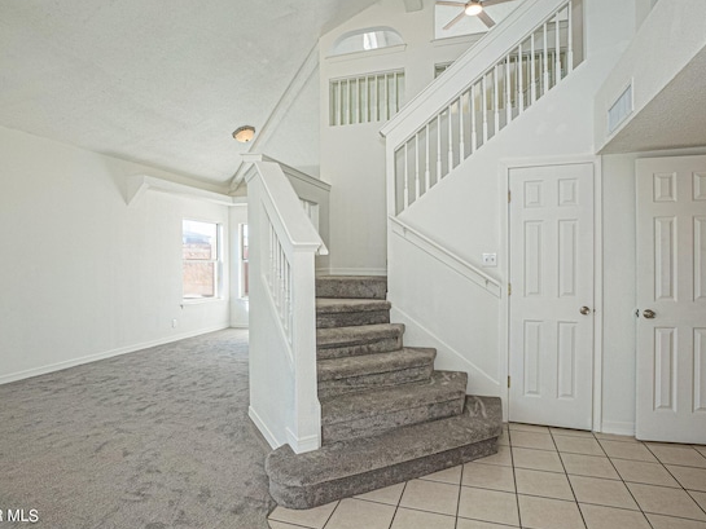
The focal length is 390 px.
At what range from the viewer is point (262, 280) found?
2785mm

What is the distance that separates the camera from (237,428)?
9.82 feet

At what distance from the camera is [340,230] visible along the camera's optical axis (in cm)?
473

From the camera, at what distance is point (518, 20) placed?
3.09 metres

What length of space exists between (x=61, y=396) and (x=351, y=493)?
10.3 ft

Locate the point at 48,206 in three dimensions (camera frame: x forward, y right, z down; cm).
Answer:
(459, -349, -67)

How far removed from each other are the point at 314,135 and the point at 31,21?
321cm

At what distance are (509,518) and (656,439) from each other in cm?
163

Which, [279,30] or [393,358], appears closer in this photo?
[393,358]

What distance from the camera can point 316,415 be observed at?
2.23m

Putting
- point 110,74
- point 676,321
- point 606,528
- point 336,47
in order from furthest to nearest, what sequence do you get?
point 336,47 > point 110,74 > point 676,321 > point 606,528

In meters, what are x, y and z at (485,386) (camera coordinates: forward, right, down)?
(3.16, 1.08, 0.99)

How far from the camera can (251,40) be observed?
4272mm

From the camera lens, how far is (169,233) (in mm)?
6378

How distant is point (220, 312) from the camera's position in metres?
7.62

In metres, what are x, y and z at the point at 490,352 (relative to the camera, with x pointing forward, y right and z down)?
(3.16, 1.12, 0.72)

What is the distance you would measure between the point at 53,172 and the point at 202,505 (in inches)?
174

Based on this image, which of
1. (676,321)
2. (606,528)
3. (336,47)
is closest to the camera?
(606,528)

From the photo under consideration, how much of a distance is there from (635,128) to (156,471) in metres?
3.59

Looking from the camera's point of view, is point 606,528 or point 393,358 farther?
point 393,358

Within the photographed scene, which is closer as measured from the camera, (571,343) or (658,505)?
(658,505)

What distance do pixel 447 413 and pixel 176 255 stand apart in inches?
212

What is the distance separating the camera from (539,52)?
13.1ft
